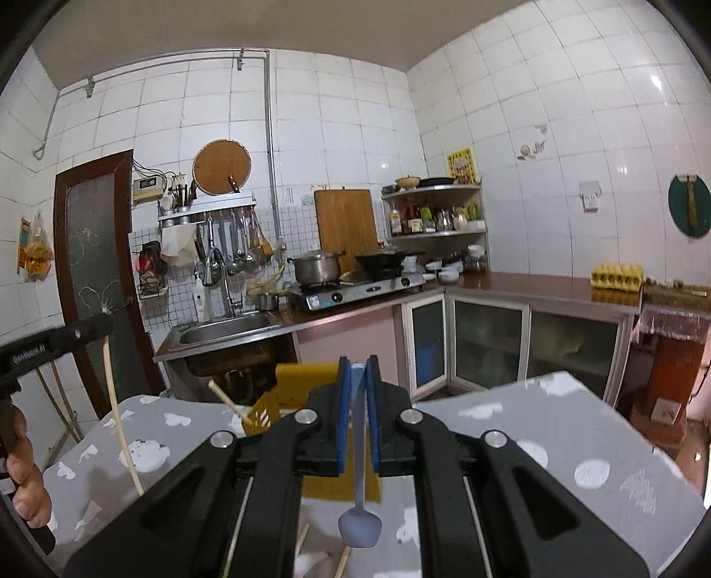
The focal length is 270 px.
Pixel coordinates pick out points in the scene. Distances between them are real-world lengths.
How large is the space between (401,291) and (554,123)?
1.474 metres

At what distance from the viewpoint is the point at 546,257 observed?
1440 mm

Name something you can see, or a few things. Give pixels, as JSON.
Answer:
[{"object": "pale blue spoon", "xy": [360, 511]}]

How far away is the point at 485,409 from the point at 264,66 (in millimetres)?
2295

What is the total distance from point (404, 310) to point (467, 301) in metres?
0.360

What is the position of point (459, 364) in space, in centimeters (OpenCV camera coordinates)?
(64.2, 45.0, 158.2)

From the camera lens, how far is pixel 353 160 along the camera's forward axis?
1.845m

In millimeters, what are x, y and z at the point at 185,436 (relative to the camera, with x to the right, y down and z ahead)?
(-326, 276, 395)

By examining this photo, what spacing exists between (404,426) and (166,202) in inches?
65.68

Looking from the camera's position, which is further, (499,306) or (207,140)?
(207,140)

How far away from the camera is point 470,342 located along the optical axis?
4.886 ft

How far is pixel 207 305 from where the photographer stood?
4.617ft

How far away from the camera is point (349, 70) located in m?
1.746

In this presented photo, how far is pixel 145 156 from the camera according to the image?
1.143m

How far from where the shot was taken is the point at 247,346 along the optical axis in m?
1.121

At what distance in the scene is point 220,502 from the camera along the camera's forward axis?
4.6 cm

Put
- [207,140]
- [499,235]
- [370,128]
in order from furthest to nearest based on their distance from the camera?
[370,128], [499,235], [207,140]

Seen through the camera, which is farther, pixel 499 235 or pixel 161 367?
pixel 499 235
